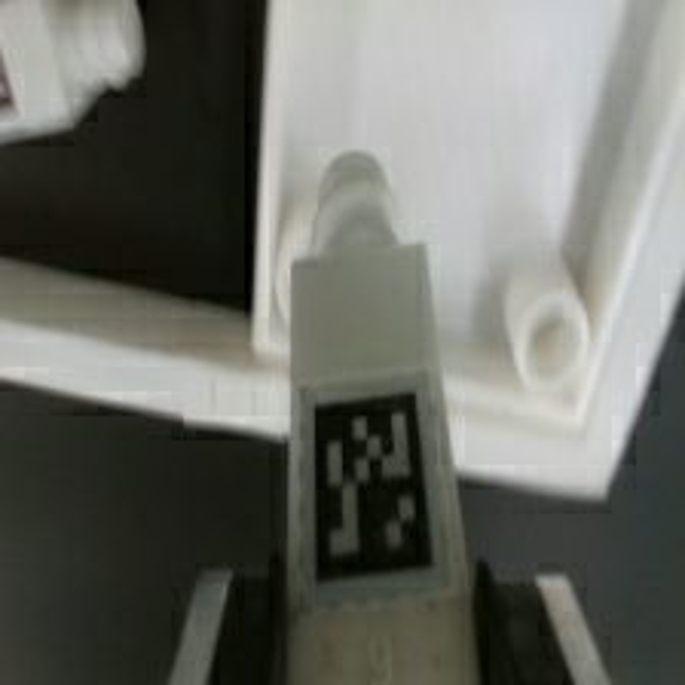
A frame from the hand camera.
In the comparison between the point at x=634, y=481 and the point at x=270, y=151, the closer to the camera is the point at x=270, y=151.
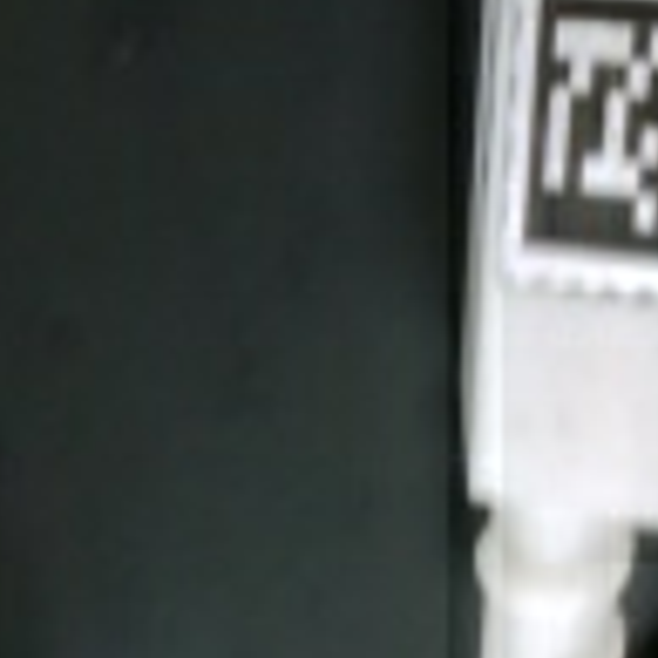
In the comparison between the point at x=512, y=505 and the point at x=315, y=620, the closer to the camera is the point at x=512, y=505.
